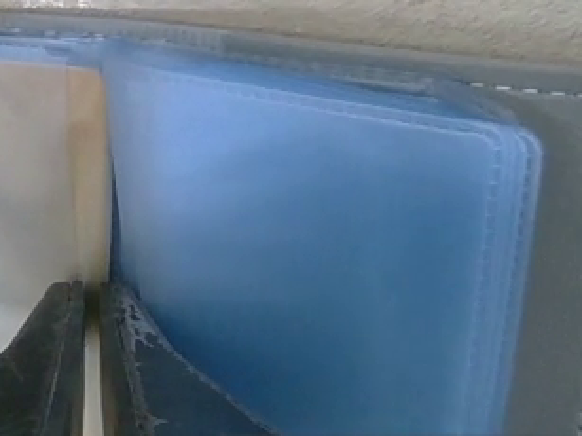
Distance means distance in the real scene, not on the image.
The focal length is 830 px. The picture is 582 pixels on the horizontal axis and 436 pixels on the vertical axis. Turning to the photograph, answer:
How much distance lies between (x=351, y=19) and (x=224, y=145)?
2.6cm

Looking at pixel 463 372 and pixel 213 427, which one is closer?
pixel 213 427

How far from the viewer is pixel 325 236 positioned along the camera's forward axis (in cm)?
12.2

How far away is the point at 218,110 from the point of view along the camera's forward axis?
0.394ft

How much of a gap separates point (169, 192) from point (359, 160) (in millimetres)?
31

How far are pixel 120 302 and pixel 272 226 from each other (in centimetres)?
2.6

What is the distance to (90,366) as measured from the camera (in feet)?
0.32

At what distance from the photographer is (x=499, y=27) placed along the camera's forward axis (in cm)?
12.2

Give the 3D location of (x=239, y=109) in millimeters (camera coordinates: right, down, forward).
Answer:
(-8, -16, 119)

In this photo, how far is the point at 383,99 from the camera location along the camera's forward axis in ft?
0.37

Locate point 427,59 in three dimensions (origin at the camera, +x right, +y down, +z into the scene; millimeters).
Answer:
(19, -23, 125)

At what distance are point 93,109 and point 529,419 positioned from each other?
0.09 m

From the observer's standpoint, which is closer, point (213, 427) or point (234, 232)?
point (213, 427)

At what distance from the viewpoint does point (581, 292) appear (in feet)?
0.45

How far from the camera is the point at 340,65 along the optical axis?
12.7 centimetres

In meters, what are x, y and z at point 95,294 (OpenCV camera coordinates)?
(-0.032, 0.013, 0.134)

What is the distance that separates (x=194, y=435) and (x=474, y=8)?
74 mm

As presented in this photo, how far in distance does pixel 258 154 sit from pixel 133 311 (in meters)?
0.03

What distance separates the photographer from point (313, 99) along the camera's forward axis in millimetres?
114

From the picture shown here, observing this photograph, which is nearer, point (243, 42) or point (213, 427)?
point (213, 427)

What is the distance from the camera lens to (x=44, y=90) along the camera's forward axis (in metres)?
0.13
